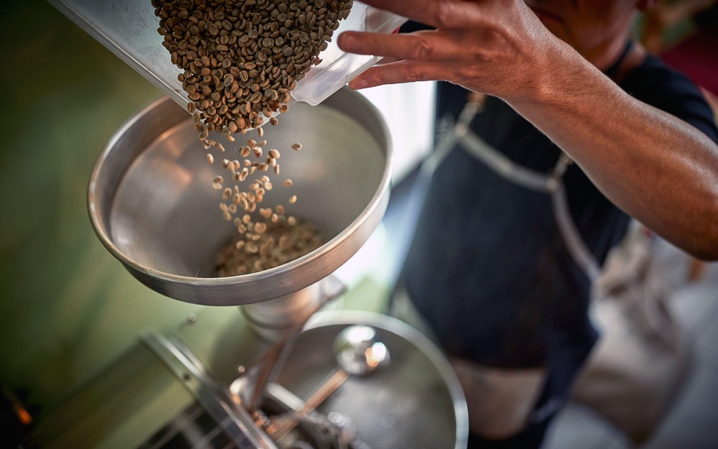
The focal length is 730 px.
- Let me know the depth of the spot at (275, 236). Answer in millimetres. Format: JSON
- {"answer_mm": 607}
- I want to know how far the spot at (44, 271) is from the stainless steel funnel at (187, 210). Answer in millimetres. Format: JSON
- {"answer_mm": 205}
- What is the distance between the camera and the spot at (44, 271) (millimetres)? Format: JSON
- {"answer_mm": 710}
